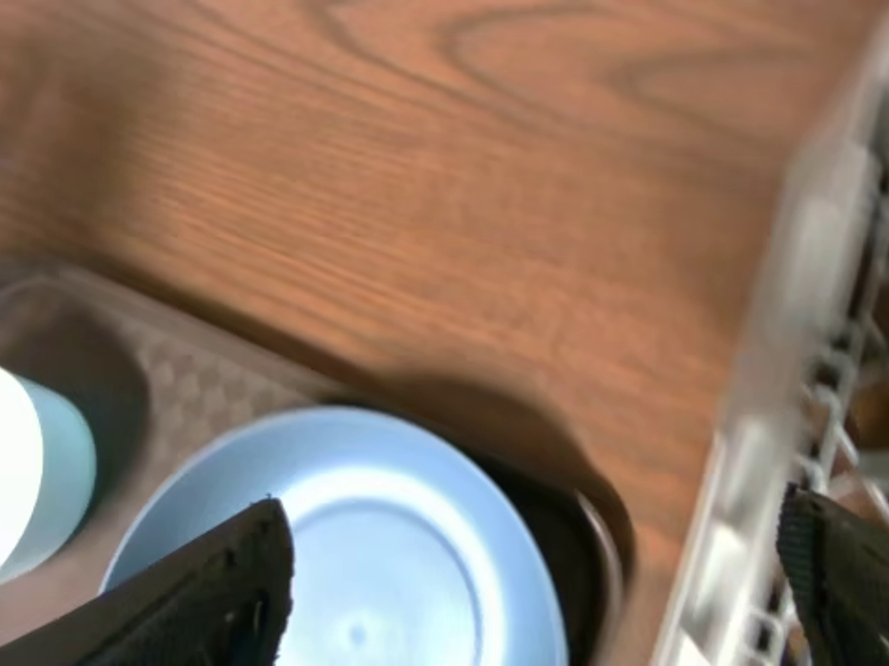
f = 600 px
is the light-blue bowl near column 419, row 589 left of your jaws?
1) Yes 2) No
1
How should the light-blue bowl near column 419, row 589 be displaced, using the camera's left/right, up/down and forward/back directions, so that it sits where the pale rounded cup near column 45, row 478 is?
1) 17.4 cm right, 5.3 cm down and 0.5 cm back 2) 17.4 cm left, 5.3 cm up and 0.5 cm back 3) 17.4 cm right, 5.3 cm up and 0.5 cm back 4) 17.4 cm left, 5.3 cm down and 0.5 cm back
2
